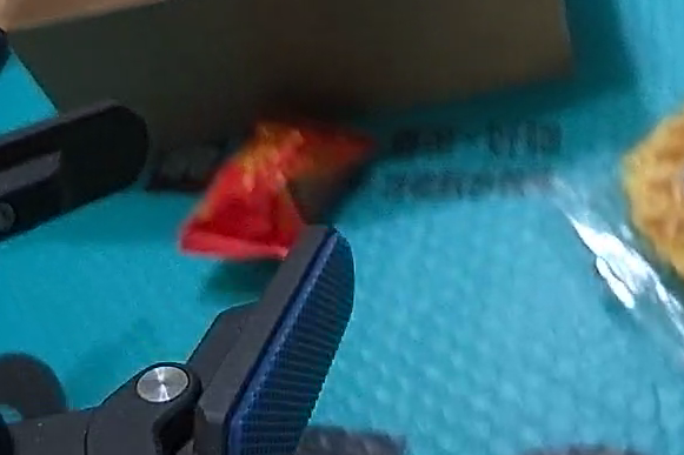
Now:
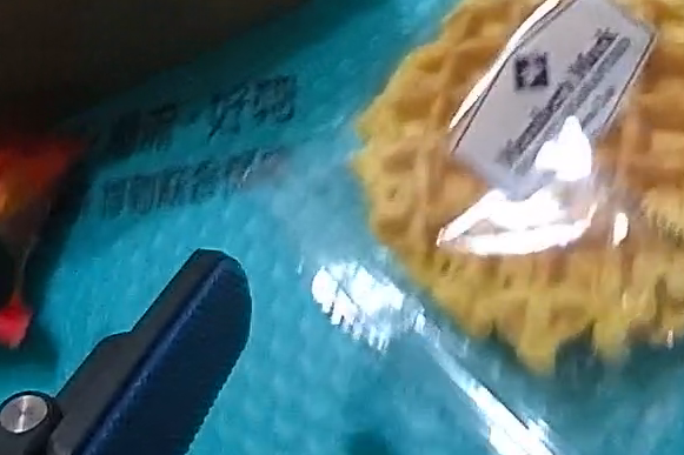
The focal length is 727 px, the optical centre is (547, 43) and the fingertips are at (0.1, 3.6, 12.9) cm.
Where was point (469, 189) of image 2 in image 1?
out of view
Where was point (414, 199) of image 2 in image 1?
[670, 207]
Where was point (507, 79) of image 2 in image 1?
out of view
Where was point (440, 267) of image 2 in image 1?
[683, 250]
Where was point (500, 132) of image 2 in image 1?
out of view
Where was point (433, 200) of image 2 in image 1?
out of view
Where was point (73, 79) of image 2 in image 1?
[358, 93]
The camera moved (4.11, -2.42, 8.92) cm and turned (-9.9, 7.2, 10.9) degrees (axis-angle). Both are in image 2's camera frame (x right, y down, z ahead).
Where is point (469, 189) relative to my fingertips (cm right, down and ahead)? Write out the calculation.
Match in image 1: out of view, so can't triangulate
Depth by eye ≈ 13.8 cm
Right of the camera = (x - centre x) × depth / focal length = (469 - 547) × 13.8 / 727 = -1.5 cm
Down from the camera = (y - centre y) × depth / focal length = (189 - 43) × 13.8 / 727 = 2.8 cm
From the fingertips = (right, down, depth) - fingertips = (-1.5, 2.8, 13.8) - (0.1, 3.6, 12.9) = (-1.6, -0.8, 0.9) cm
Between the fingers? maybe
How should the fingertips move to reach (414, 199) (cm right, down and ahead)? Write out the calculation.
Match in image 1: (670, 207)
Lens distortion: small
With the camera's turn undone = (670, 207) rotated by (9.9, -7.2, -10.9) degrees = (592, 61)
Shift in x = 592 - 414 = 178 px
Pixels from centre = 592 - 547 = 45 px
Depth = (focal length × move right - pixels from centre × move ahead) / shift = (727 × 4.11 - 45 × 8.92) / 178 = (2987.97 - 401.4) / 178 = 2586.57 / 178 = 14.5 cm
Right of the camera = (x - centre x) × depth / focal length = (414 - 547) × 14.5 / 727 = -2.7 cm
Down from the camera = (y - centre y) × depth / focal length = (199 - 43) × 14.5 / 727 = 3.1 cm
From the fingertips = (right, down, depth) - fingertips = (-2.7, 3.1, 14.5) - (0.1, 3.6, 12.9) = (-2.8, -0.5, 1.6) cm
Between the fingers? no
